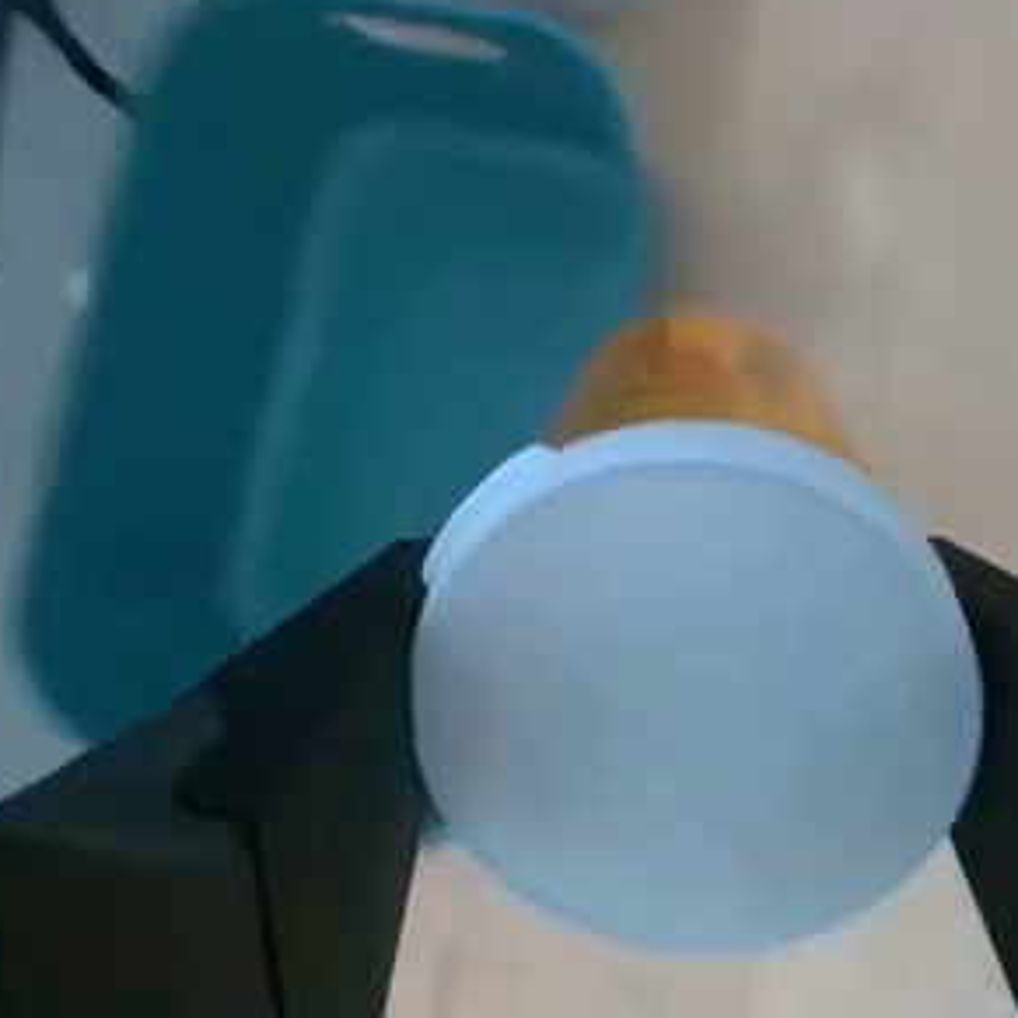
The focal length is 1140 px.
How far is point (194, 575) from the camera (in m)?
0.35
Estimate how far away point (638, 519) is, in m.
0.08
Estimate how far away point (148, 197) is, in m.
0.30
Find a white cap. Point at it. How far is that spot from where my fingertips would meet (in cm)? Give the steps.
Where the fingertips would meet: at (677, 597), depth ≈ 11.0 cm
White cap: at (697, 683), depth ≈ 8.6 cm
Ahead = object depth - fingertip depth = 8.6 - 11.0 = -2.4 cm
Right of the fingertips ≈ -0.1 cm
Down from the fingertips ≈ 0.2 cm
Straight-line distance = sqrt(ahead^2 + right^2 + down^2) = sqrt((-2.4)^2 + (-0.1)^2 + 0.2^2) = 2.4 cm
